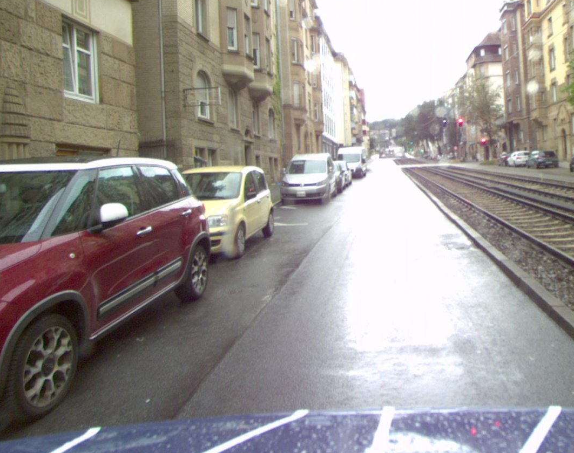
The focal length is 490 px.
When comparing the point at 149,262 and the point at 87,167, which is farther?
the point at 87,167

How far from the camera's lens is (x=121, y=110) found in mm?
13583

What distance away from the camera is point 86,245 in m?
4.22

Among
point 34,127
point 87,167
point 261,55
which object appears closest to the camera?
point 34,127

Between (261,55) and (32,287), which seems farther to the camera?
(261,55)

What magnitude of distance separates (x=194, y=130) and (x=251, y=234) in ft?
33.0

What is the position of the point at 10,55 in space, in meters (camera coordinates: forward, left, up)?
(9.98, 4.92, 3.20)

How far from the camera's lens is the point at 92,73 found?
41.4 ft

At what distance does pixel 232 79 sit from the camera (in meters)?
21.5

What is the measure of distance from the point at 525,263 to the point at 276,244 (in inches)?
196

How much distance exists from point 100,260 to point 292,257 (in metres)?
4.92

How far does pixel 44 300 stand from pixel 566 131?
4494 centimetres

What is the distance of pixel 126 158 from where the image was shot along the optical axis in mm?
13770

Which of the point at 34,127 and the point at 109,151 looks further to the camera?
the point at 109,151

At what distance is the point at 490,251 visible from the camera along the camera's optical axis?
779 cm

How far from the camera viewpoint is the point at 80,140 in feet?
39.3

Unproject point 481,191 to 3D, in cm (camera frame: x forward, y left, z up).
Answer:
(1928, -815, 139)

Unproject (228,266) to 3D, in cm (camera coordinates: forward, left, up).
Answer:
(855, 85, -61)

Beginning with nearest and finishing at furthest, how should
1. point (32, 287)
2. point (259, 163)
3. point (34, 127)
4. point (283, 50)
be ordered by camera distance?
point (32, 287) < point (34, 127) < point (259, 163) < point (283, 50)

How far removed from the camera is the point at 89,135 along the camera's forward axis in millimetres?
12268

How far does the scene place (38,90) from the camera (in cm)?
1067

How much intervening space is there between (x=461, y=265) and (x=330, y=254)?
248cm

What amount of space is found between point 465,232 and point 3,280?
7.98 m
